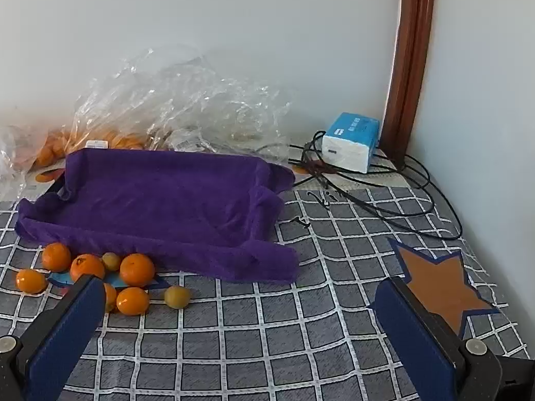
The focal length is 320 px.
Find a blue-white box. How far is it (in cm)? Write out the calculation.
Location: (351, 142)
Edges: (323, 134), (375, 148)
Size in pixels = √((375 − 323)² + (148 − 134)²) = 54 px
Physical size ≈ 9.6 cm
Distance from the camera = focal length × physical size ÷ size in pixels = 320 × 9.6 ÷ 54 = 56.9 cm
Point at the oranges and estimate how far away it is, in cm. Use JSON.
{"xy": [136, 269], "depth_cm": 33.6}
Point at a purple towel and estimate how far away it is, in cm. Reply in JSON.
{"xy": [162, 202], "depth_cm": 46.7}
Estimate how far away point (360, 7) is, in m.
0.546
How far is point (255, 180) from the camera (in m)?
0.484
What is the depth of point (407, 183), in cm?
53.8
